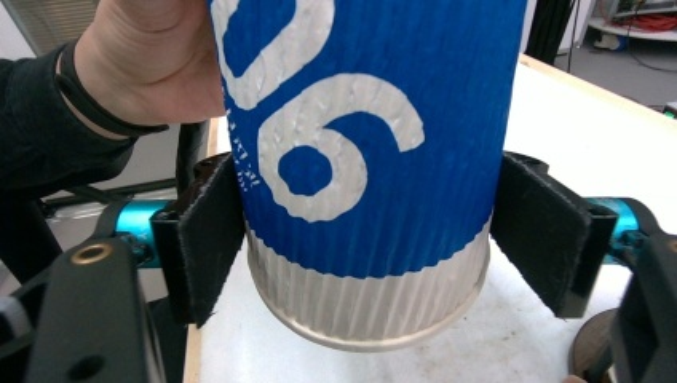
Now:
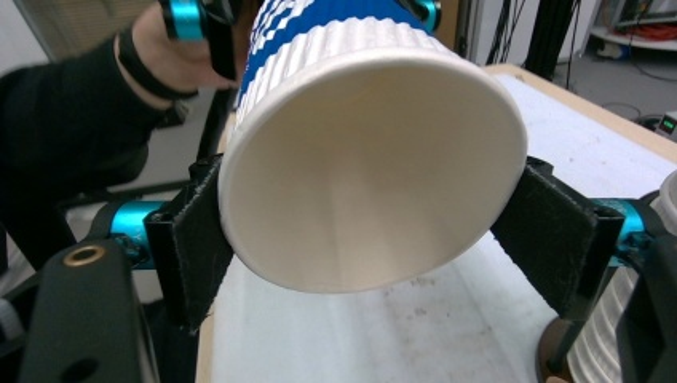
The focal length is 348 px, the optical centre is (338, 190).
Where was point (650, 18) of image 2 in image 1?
[648, 8]
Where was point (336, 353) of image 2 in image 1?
[340, 364]
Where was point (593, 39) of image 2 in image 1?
[590, 30]
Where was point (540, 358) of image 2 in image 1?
[574, 365]
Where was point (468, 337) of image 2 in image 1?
[490, 343]
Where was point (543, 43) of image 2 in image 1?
[543, 33]
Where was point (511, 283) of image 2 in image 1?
hidden
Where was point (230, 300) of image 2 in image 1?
[221, 306]
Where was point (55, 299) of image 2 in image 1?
on the gripper
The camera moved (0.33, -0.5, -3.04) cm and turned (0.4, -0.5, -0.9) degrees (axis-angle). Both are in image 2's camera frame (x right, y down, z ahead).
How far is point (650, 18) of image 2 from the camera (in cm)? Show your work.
Match in image 1: (648, 8)
Lens distortion: small
Without the rotation = (648, 8) rotated by (-0.4, 0.5, 0.9) degrees = (655, 15)
Disparity in x = 655 - 650 = 5 px, too small to triangulate
Depth by eye ≈ 237.5 cm
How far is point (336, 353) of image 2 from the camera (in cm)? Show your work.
Match in image 1: (340, 364)
Lens distortion: small
Without the rotation = (340, 364) rotated by (-0.4, 0.5, 0.9) degrees = (340, 367)
Disparity in y = 367 - 353 = 14 px
Pixels from centre = 367 - 190 = 177 px
Depth = (focal length * move down - pixels from centre * move ahead) / disparity = (348 * (-0.5) - 177 * (-3.04)) / 14 = (-174 - (-538.08)) / 14 = 364.08 / 14 = 26.0 cm
